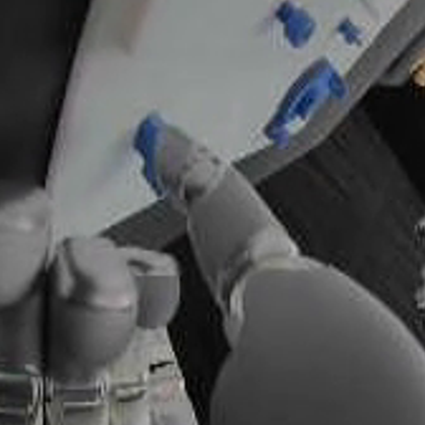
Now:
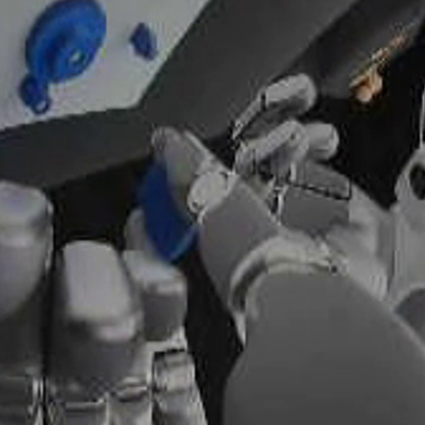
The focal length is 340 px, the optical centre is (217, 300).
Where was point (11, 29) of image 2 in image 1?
[282, 85]
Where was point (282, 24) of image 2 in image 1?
[390, 46]
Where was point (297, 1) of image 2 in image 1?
[404, 27]
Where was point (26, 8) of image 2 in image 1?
[295, 71]
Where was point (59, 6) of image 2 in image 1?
[311, 69]
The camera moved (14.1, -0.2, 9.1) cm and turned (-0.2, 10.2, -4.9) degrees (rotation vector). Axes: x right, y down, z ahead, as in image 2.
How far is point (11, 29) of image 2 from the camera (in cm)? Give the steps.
Match in image 1: (282, 85)
Lens distortion: too large to triangulate
Depth ≈ 15.7 cm
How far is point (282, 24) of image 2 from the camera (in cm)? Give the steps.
Match in image 1: (390, 46)
Lens distortion: too large to triangulate
Depth ≈ 43.4 cm
